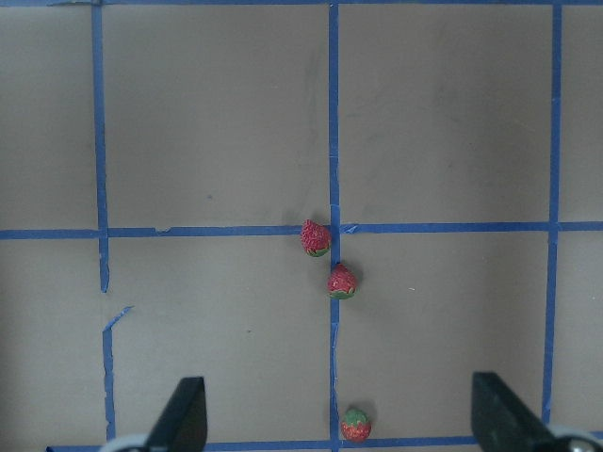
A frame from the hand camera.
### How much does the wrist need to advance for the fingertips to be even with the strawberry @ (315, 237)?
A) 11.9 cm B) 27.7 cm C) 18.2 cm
B)

